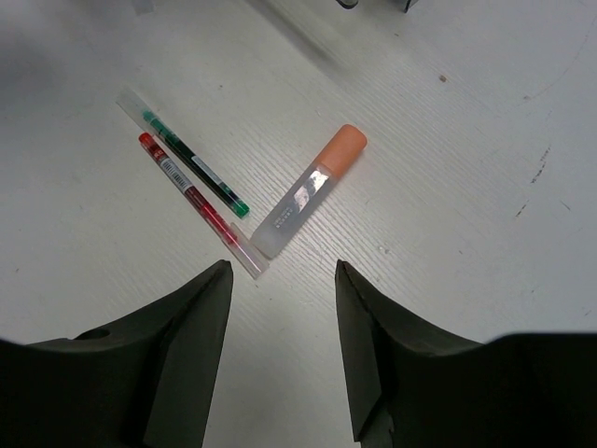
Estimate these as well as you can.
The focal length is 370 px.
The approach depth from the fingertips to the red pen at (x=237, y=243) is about 83 millimetres.
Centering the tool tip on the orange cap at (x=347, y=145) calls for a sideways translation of 42 millimetres to the right.
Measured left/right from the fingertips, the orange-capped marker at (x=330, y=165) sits 29 millimetres to the right.
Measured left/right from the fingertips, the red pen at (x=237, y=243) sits 40 millimetres to the left.
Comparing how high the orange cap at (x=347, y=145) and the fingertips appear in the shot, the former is higher.
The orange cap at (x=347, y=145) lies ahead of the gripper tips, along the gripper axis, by 143 millimetres.
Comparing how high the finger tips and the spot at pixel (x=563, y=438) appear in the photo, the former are higher.
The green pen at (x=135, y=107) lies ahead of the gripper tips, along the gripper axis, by 178 millimetres.
